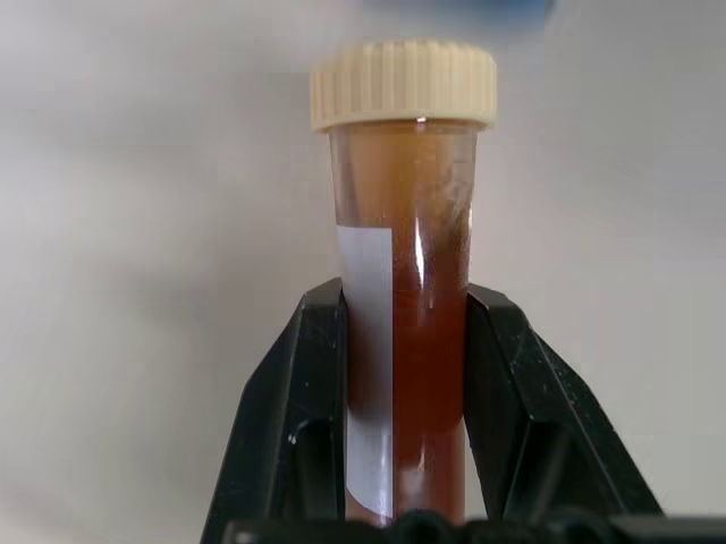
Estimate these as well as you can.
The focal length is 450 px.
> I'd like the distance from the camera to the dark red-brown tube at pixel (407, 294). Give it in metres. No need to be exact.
about 0.07 metres
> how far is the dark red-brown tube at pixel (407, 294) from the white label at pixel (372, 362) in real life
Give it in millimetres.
about 14 millimetres
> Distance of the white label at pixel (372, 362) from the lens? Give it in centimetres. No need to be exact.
about 8 centimetres
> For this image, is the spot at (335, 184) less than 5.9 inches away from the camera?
yes
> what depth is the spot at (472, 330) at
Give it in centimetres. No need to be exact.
about 8 centimetres
